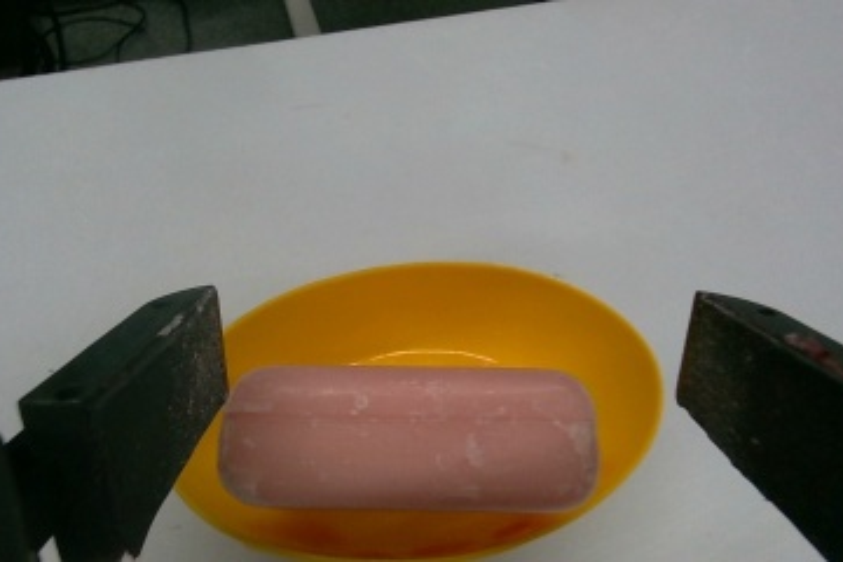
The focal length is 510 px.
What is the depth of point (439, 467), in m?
0.10
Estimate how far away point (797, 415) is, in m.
0.07
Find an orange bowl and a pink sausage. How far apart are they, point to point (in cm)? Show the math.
Orange bowl: at (537, 317), depth ≈ 15.4 cm
Pink sausage: at (408, 441), depth ≈ 10.0 cm
Gap in the image plane ≈ 4.5 cm
Depth gap = 15.4 − 10.0 = 5.4 cm
Total distance = √(gap in the image plane² + depth gap²) = √(4.5² + 5.4²) = 7.0 cm
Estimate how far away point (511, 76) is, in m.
0.28
